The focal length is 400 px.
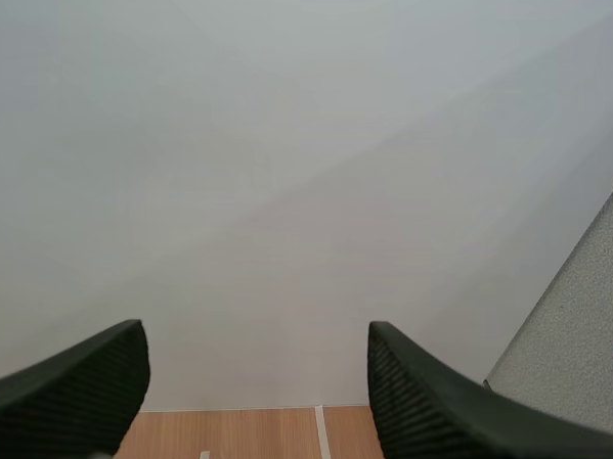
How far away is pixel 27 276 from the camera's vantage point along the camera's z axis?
38.7cm

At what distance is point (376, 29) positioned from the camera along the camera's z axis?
11.45 inches

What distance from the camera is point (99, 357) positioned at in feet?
0.292

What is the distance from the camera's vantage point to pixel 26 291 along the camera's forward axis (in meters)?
0.399

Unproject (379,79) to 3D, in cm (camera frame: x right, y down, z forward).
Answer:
(5.7, -11.9, 31.4)

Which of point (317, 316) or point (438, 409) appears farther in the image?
point (317, 316)

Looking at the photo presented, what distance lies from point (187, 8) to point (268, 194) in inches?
6.35

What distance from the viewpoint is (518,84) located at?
1.093ft

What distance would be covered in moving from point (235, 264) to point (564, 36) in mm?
350

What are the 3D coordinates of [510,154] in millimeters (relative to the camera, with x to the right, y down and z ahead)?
(193, -71, 375)

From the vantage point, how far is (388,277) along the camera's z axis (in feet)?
1.490

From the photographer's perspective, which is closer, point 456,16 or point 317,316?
point 456,16

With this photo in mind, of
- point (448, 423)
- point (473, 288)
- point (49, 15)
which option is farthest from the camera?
point (473, 288)

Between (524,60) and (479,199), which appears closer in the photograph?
(524,60)

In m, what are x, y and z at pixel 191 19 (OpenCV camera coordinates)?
(-0.079, -0.145, 0.270)

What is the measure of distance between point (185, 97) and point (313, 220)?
16.2 cm

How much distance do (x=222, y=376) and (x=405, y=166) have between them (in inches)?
14.43

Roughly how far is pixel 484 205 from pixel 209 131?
0.282 m

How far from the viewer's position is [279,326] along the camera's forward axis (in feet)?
1.579

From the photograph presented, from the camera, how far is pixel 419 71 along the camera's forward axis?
314mm

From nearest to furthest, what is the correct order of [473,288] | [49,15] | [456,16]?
1. [49,15]
2. [456,16]
3. [473,288]

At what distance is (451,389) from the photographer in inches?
2.81

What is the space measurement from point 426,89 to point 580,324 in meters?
0.352
